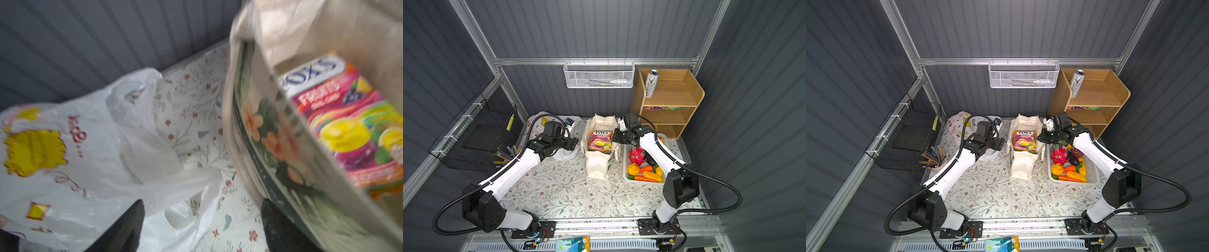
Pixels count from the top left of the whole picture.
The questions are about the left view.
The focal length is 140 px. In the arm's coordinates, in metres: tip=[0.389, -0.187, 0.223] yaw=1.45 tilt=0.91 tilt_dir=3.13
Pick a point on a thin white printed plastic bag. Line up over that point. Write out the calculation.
Thin white printed plastic bag: pixel (76, 153)
Going straight down, the gripper lands at: (215, 200)
Offset right in the picture ≈ -0.221 m
Offset up in the picture ≈ 0.071 m
Picture right, in the arm's axes = (cos(yaw), sin(yaw)) = (cos(1.45), sin(1.45)) = (0.121, 0.993)
Picture up, in the arm's axes = (-sin(yaw), cos(yaw)) = (-0.993, 0.121)
Move = offset right × picture right + offset up × picture up = -0.221 × (0.121, 0.993) + 0.071 × (-0.993, 0.121) = (-0.097, -0.211) m
Target = tip + move = (0.389, -0.187) + (-0.097, -0.211) = (0.292, -0.398) m
Length of the move = √((-0.097)² + (-0.211)²) = 0.232 m
Lined up before the move (within 0.02 m)? 0.232 ≥ 0.02, so no
